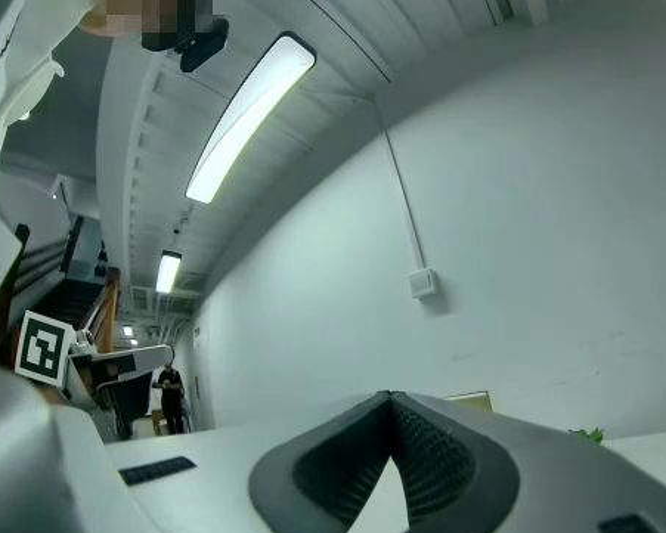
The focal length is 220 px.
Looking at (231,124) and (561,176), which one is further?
(231,124)

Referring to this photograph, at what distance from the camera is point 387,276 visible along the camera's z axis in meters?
0.87

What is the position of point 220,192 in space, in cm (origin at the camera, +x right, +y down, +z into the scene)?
(-101.7, -65.5, 197.5)

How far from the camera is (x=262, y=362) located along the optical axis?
1568 mm

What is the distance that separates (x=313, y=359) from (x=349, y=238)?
2.122ft

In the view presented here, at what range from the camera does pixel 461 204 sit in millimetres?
688

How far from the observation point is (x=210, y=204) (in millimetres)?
2090

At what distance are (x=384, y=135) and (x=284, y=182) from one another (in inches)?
39.76

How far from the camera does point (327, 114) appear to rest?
138.2 cm

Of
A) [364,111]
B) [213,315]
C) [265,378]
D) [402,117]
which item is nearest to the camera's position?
[402,117]

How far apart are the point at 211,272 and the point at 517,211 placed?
136.30 inches

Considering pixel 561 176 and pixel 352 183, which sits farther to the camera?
pixel 352 183

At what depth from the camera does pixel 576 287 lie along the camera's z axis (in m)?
0.37

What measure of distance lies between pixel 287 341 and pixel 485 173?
4.372ft

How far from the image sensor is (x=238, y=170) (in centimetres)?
177.5

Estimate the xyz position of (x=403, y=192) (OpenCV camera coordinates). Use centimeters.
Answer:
(28.8, -32.0, 89.6)

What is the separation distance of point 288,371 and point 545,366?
4.222 ft

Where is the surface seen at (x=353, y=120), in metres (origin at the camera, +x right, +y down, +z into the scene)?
(0.090, -0.940, 1.323)

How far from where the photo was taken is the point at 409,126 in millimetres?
956

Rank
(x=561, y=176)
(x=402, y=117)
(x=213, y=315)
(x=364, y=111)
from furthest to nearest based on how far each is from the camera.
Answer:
(x=213, y=315) → (x=364, y=111) → (x=402, y=117) → (x=561, y=176)

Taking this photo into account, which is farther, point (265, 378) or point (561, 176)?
point (265, 378)

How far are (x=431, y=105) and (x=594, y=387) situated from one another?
128.1cm

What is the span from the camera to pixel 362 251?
1002 mm
